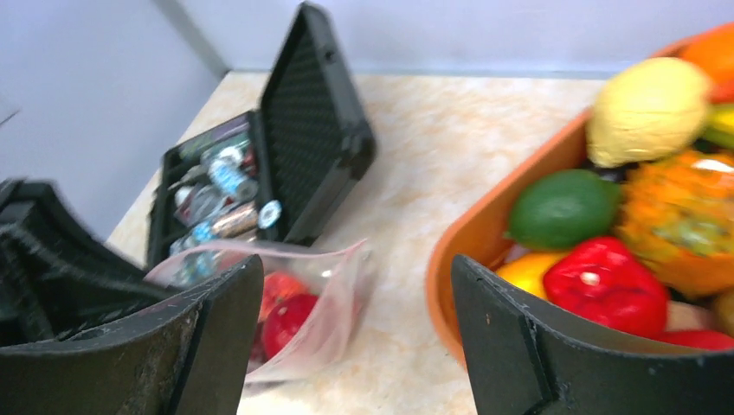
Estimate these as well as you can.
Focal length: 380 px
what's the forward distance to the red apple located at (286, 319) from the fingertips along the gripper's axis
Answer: 6 centimeters
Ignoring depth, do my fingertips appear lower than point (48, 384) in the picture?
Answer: no
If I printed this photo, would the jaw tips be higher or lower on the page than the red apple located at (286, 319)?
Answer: higher
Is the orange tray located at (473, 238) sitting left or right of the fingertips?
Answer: right
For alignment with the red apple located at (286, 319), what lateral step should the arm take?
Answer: 7 centimeters left
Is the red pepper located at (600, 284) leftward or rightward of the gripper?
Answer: right
